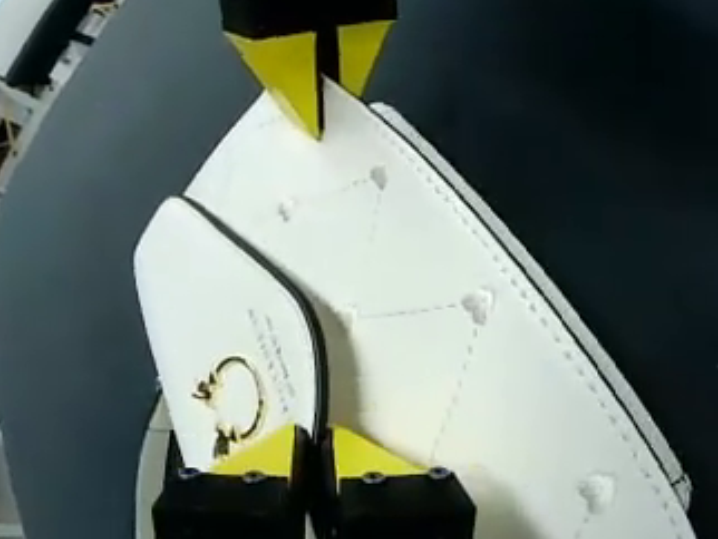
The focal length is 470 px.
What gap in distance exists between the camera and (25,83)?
3.402ft

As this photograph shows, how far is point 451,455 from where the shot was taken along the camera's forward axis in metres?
0.098

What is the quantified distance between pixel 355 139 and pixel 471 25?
0.112 meters

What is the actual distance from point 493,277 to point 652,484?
5.7cm

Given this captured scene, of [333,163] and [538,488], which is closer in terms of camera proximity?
[538,488]

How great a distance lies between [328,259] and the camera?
5.30 inches

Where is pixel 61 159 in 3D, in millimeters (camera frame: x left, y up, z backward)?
(323, 122, -432)

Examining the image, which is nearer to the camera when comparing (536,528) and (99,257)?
(536,528)

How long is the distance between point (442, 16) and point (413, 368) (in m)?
0.181

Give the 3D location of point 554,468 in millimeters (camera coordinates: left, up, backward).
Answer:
(-40, -40, -83)

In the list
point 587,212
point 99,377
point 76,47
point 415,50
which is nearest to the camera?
point 587,212

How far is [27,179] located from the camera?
493 millimetres

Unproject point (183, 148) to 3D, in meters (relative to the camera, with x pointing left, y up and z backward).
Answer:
(0.115, 0.081, -0.292)

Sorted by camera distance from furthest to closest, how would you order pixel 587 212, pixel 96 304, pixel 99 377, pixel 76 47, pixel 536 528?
pixel 76 47
pixel 96 304
pixel 99 377
pixel 587 212
pixel 536 528

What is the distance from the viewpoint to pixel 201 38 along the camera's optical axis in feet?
1.084

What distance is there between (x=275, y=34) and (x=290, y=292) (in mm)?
74

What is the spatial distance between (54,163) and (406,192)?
0.488 m

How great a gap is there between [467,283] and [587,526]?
60 mm

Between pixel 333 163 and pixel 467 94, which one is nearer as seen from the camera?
pixel 333 163

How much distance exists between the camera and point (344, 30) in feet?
0.432

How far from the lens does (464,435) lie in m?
0.098

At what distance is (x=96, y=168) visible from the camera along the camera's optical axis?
1.197ft

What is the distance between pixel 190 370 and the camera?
15.0 centimetres
